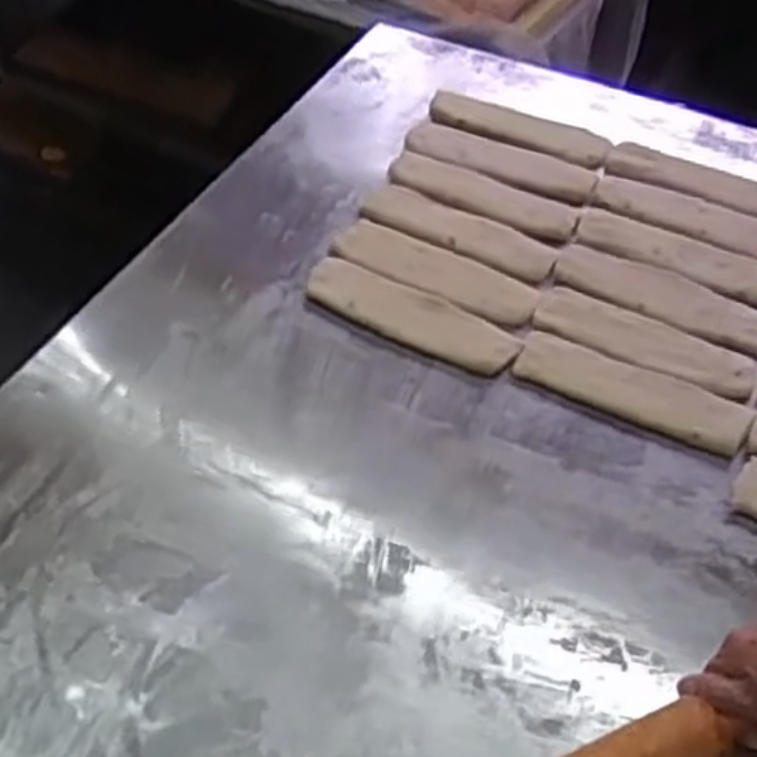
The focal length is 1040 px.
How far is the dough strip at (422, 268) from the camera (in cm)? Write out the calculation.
Endpoints: (342, 233), (532, 312)
Real size ~ 19.0 cm
Size in the image = sqrt((532 - 342)**2 + (312 - 233)**2) = 206 px
Depth = focal length * real size / size in the image = 1040 * 19.0 / 206 = 95.9 cm
